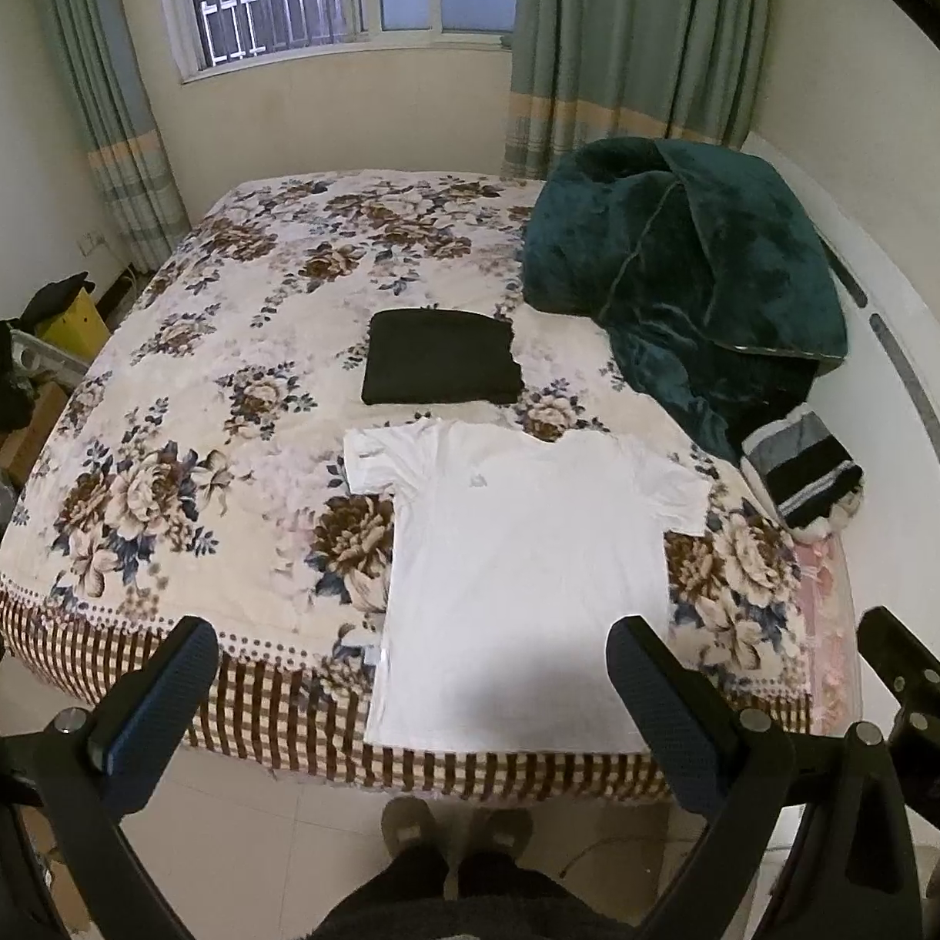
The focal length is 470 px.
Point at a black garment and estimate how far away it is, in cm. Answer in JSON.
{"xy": [426, 355], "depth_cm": 86.2}
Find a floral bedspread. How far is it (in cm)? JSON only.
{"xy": [185, 483], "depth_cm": 76.5}
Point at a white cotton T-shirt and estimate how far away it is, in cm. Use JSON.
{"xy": [528, 546], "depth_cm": 69.0}
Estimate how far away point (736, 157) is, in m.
0.712
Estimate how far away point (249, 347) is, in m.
0.939
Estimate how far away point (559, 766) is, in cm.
52.0
